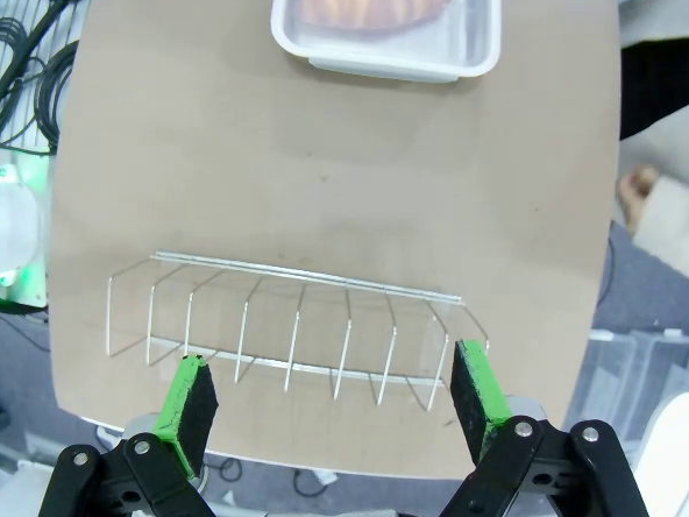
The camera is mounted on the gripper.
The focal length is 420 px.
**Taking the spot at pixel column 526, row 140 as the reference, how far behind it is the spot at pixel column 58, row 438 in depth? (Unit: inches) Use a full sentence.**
How much farther the spot at pixel column 58, row 438 is than the spot at pixel column 526, row 140 from the camera: 38.1 inches.

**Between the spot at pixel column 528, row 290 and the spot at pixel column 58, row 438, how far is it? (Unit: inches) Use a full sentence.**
Taking depth into account, the spot at pixel column 58, row 438 and the spot at pixel column 528, row 290 are 70.9 inches apart.

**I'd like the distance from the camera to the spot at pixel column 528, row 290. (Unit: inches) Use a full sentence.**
The spot at pixel column 528, row 290 is at a depth of 15.8 inches.

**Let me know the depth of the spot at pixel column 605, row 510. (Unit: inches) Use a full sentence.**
The distance between the camera and the spot at pixel column 605, row 510 comes out to 2.5 inches.

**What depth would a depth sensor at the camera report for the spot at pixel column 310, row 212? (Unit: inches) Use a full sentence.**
By my estimate, the spot at pixel column 310, row 212 is 15.3 inches from the camera.

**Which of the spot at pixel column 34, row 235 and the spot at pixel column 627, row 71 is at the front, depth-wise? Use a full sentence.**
Out of the spot at pixel column 34, row 235 and the spot at pixel column 627, row 71, closest to the camera is the spot at pixel column 627, row 71.

